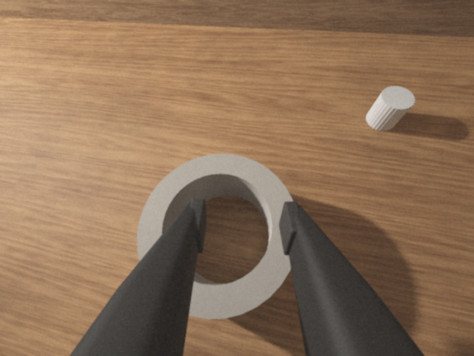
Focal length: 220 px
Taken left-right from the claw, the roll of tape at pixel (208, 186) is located 2.8 centimeters to the left.
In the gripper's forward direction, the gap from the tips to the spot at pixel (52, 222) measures 6.0 centimeters.
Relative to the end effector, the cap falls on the right.
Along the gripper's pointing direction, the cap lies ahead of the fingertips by 11.9 centimeters.
